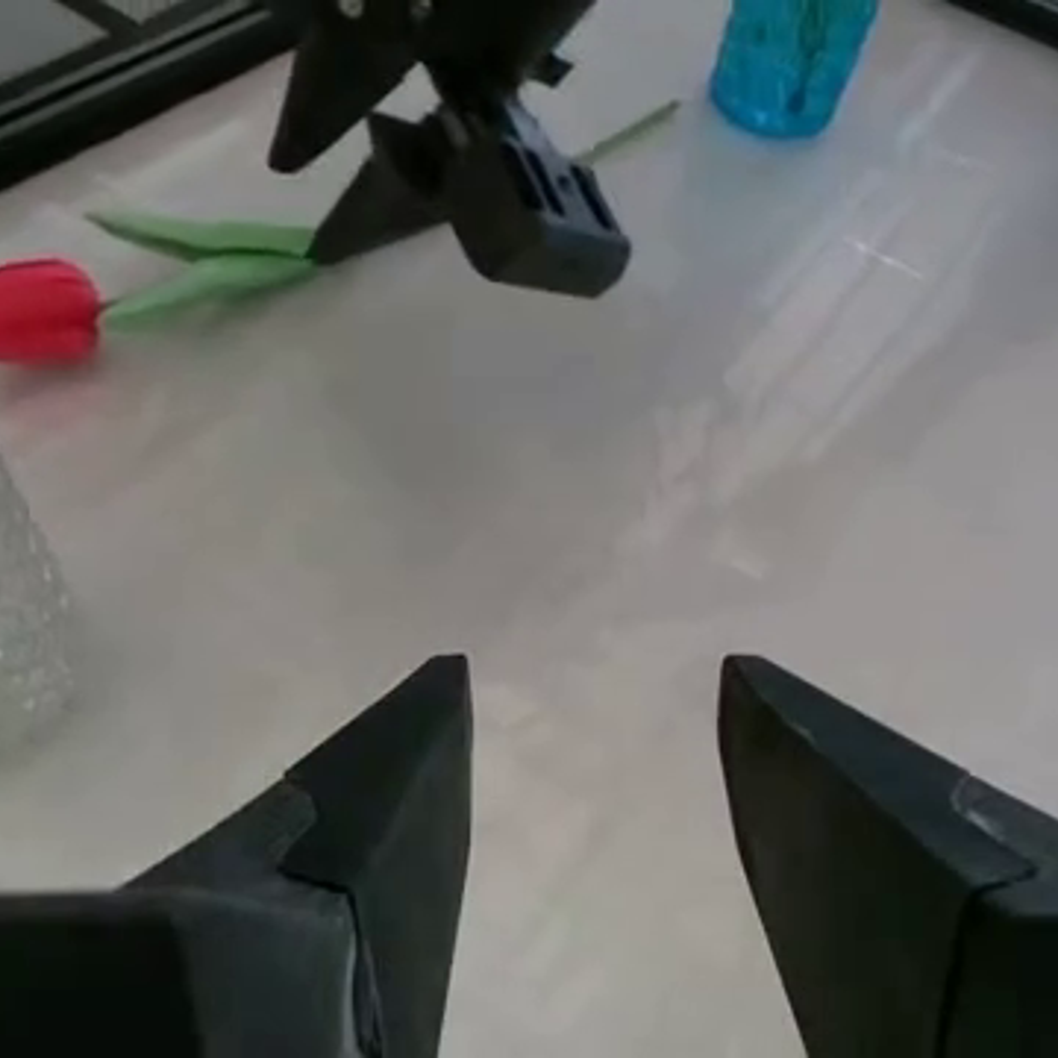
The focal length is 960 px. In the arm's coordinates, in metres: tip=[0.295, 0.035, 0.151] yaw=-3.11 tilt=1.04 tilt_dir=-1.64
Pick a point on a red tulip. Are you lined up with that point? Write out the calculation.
Red tulip: at (24, 307)
Going straight down, the gripper lands at: (449, 1017)
Error right in the picture ≈ -0.150 m
Error up in the picture ≈ 0.196 m
Picture right, in the arm's axes = (cos(yaw), sin(yaw)) = (cos(-3.11), sin(-3.11)) = (-1.000, -0.032)
Picture up, in the arm's axes = (-sin(yaw), cos(yaw)) = (0.032, -1.000)
Move = error right × picture right + error up × picture up = -0.150 × (-1.000, -0.032) + 0.196 × (0.032, -1.000) = (0.156, -0.191) m
Goal = tip + move = (0.295, 0.035) + (0.156, -0.191) = (0.451, -0.156) m
Distance to move = √(0.156² + (-0.191)²) = 0.247 m
Lined up (within 0.02 m)? 0.247 ≥ 0.02, so no
